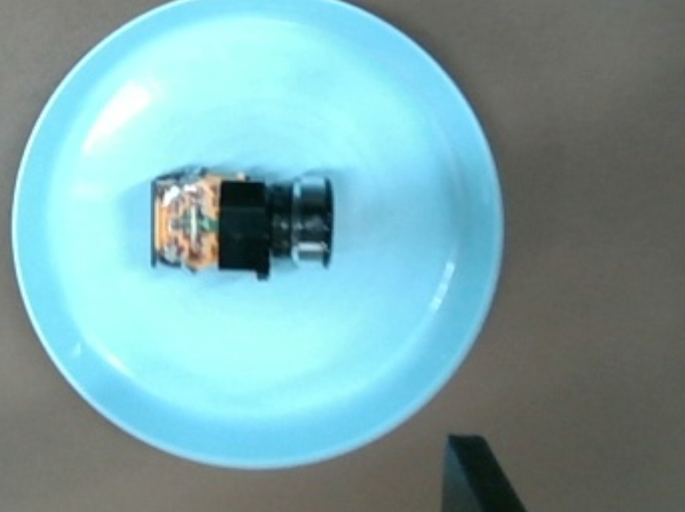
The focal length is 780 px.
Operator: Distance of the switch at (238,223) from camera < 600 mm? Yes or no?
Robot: Yes
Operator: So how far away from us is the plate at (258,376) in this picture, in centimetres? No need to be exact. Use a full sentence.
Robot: Relative to the camera, the plate at (258,376) sits at a depth of 32 cm.
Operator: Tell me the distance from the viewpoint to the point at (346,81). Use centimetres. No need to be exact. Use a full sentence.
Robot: The distance between the lens and the point at (346,81) is 30 cm.
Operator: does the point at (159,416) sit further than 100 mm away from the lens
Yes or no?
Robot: Yes
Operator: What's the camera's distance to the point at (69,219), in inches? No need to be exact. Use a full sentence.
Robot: The range from the camera to the point at (69,219) is 12 in.
